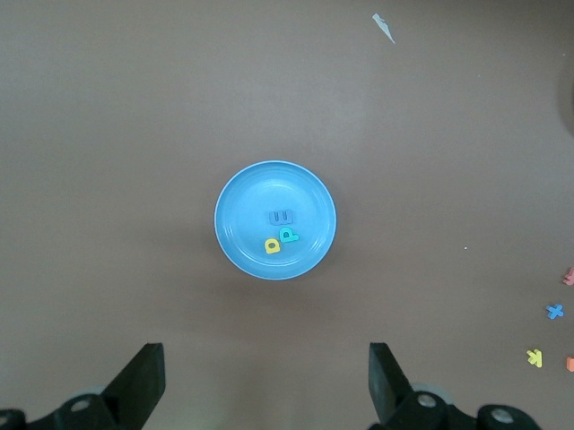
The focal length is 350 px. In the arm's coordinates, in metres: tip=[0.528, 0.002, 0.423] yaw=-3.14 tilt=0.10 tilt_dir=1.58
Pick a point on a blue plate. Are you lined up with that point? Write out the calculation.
Blue plate: at (275, 215)
Spot straight below the gripper: (283, 207)
Error right in the picture ≈ -0.013 m
Error up in the picture ≈ -0.013 m
Picture right, in the arm's axes = (cos(yaw), sin(yaw)) = (cos(-3.14), sin(-3.14)) = (-1.000, -0.002)
Picture up, in the arm's axes = (-sin(yaw), cos(yaw)) = (0.002, -1.000)
Move = error right × picture right + error up × picture up = -0.013 × (-1.000, -0.002) + (-0.013) × (0.002, -1.000) = (0.013, 0.013) m
New position = tip + move = (0.528, 0.002) + (0.013, 0.013) = (0.541, 0.015) m
Distance to move = √(0.013² + 0.013²) = 0.018 m
Lined up (within 0.02 m)? 0.018 < 0.02, so yes
